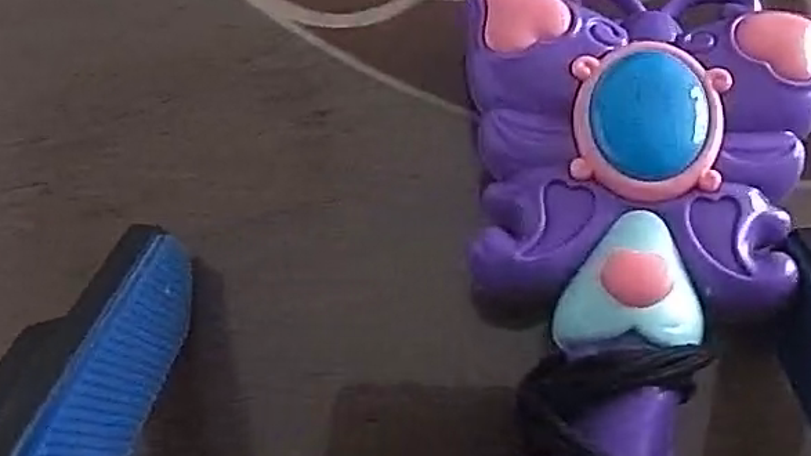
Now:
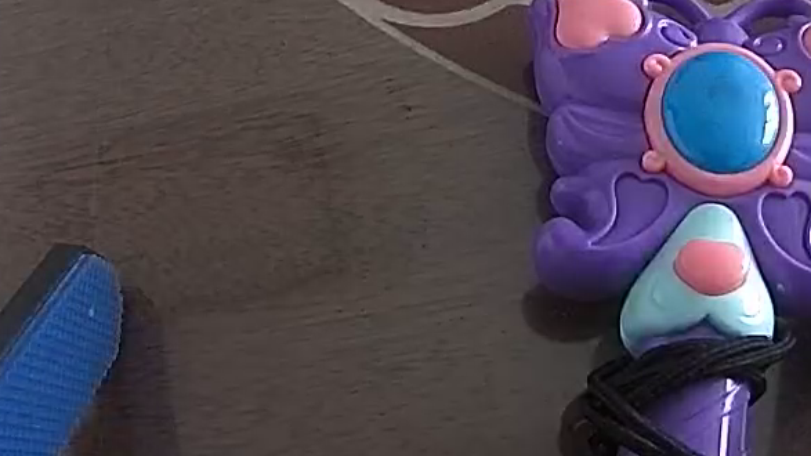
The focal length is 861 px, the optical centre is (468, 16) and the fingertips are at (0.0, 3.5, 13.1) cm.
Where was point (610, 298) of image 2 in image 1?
[543, 300]
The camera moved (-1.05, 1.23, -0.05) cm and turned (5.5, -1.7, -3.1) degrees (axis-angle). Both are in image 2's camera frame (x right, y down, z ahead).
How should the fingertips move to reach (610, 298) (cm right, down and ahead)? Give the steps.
Same point in image 1: (543, 300)
Lens distortion: small
Without the rotation = (543, 300) rotated by (-5.5, 1.7, 3.1) degrees = (554, 400)
Disparity in y = 400 - 298 = 102 px
Pixels from centre = 400 - 16 = 384 px
Depth = (focal length × move down - pixels from centre × move ahead) / disparity = (861 × 1.23 - 384 × (-0.05)) / 102 = (1059.03 - (-19.2)) / 102 = 1078.23 / 102 = 10.6 cm
Right of the camera = (x - centre x) × depth / focal length = (610 - 468) × 10.6 / 861 = 1.7 cm
Down from the camera = (y - centre y) × depth / focal length = (298 - 16) × 10.6 / 861 = 3.5 cm
Offset = (right, down, depth) - fingertips = (1.7, 3.5, 10.6) - (0.0, 3.5, 13.1) = (1.7, 0.0, -2.5) cm
Would the fingertips close on that exact spot? yes
